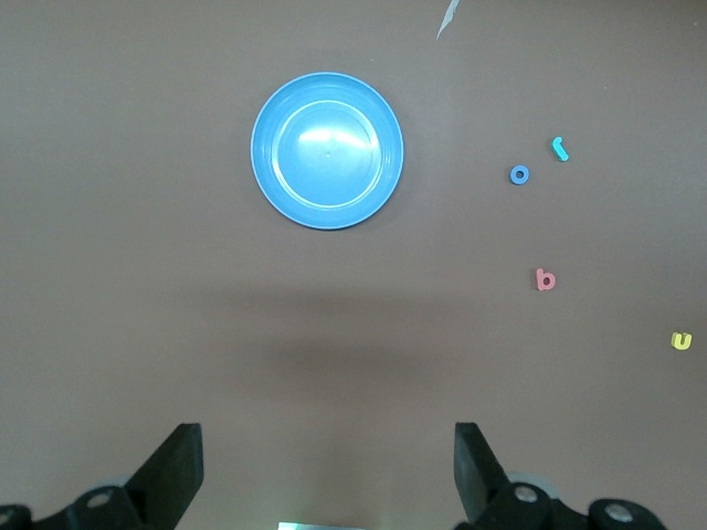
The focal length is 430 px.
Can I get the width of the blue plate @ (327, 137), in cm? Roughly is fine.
20 centimeters
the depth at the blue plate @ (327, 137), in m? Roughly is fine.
0.57 meters
